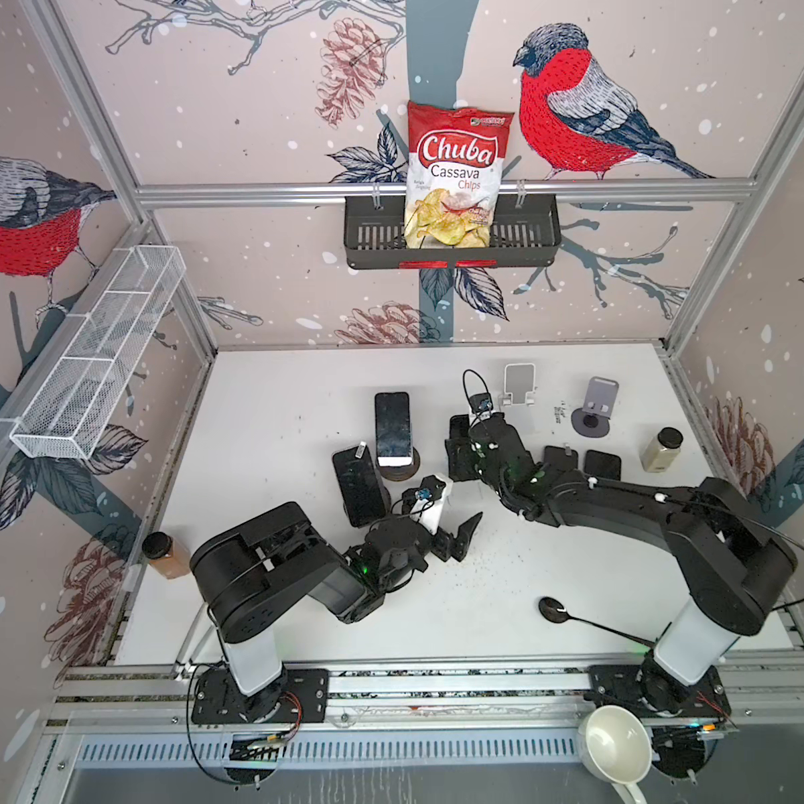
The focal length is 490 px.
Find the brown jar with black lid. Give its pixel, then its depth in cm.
(156, 549), 80.0 cm
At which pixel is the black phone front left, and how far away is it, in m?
(361, 490), 0.897 m
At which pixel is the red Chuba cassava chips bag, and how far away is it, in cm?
(455, 153), 84.4 cm
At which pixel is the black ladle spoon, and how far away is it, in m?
(553, 610), 0.812 m
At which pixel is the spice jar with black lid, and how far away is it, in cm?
(661, 451), 94.5 cm
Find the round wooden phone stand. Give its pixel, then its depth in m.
(403, 472), 0.981 m
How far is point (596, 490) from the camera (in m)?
0.601
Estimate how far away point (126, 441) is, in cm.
94.5
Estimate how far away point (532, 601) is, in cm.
83.8
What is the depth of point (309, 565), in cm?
49.4
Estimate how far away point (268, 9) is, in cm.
76.0
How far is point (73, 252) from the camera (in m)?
0.819
